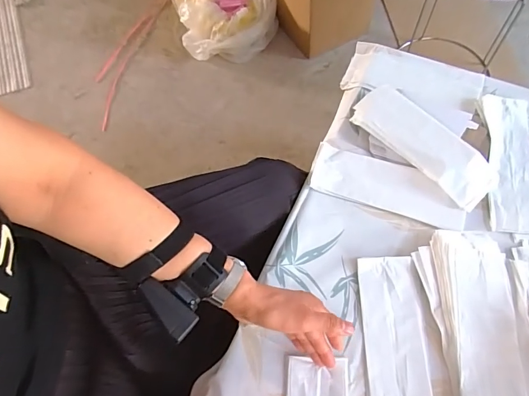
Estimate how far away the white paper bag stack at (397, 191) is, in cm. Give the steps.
Edges: (313, 166), (466, 213)
Actual size ≈ 26.1 cm
Size in pixels = √((466 − 313)² + (213 − 166)²) = 160 px
Focal length ≈ 380 px
Depth = focal length × actual size ÷ size in pixels = 380 × 26.1 ÷ 160 = 62.0 cm
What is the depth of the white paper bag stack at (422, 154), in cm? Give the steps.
Edges: (365, 96), (487, 194)
Actual size ≈ 26.3 cm
Size in pixels = √((487 − 365)² + (194 − 96)²) = 156 px
Depth = focal length × actual size ÷ size in pixels = 380 × 26.3 ÷ 156 = 64.1 cm
